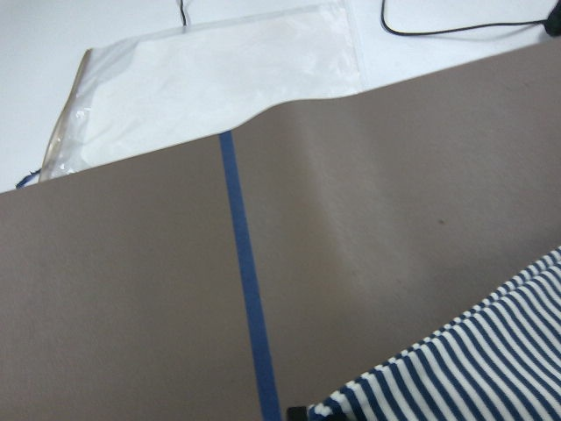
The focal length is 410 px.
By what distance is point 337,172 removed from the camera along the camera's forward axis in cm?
27.6

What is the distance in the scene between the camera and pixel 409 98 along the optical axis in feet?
0.968

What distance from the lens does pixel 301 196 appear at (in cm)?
27.1

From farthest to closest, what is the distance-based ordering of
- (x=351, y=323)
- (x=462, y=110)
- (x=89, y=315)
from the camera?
(x=462, y=110), (x=89, y=315), (x=351, y=323)

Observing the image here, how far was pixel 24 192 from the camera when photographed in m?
0.323

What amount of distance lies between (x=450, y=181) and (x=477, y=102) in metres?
0.069

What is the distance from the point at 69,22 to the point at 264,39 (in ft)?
1.085

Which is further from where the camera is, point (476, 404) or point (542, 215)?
point (542, 215)

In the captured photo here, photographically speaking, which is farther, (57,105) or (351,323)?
(57,105)

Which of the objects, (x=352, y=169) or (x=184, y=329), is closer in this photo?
(x=184, y=329)

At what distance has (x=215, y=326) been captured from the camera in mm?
239

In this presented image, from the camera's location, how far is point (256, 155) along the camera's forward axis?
0.968ft

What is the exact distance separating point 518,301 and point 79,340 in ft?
0.808

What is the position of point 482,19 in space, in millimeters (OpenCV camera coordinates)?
(234, -224, 471)

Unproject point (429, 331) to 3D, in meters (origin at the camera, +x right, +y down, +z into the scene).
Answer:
(0.078, 0.063, 0.216)

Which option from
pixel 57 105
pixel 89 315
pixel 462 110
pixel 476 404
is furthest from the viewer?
pixel 57 105

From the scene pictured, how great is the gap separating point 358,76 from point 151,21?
32.4 cm

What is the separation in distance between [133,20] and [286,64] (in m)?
0.266

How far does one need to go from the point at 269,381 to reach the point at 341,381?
3.8cm

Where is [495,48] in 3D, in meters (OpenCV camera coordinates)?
(0.236, -0.180, 0.446)

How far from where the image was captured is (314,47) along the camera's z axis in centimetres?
49.5

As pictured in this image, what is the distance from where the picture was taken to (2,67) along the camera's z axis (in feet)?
1.975

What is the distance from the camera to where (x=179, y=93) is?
1.620ft
